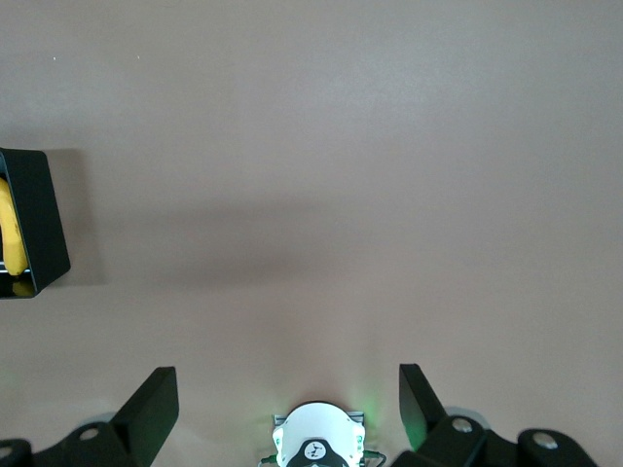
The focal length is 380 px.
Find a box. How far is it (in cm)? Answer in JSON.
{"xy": [34, 224], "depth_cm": 59.6}
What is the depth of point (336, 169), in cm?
64.3
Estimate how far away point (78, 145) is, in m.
0.646
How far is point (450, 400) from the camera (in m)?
0.750
